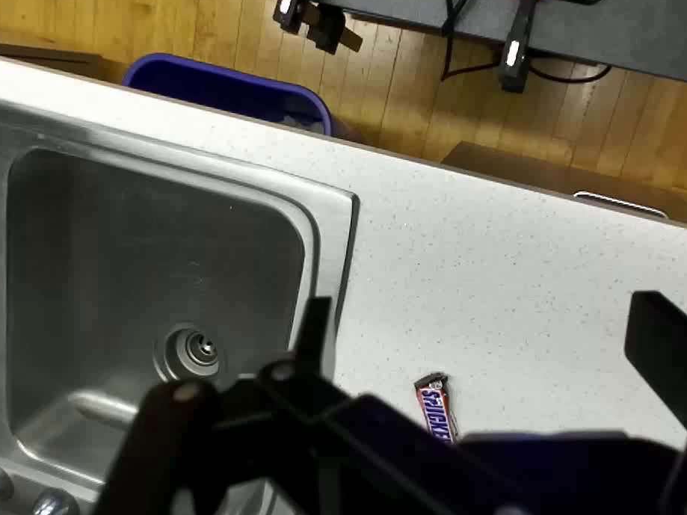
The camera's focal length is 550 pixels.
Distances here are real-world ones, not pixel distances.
point-to-point distance pixel x=279, y=39–pixel x=94, y=261: 80.8 cm
pixel x=388, y=379 depth estimate: 57.7 cm
which nearer pixel x=279, y=39 or pixel x=478, y=16: pixel x=478, y=16
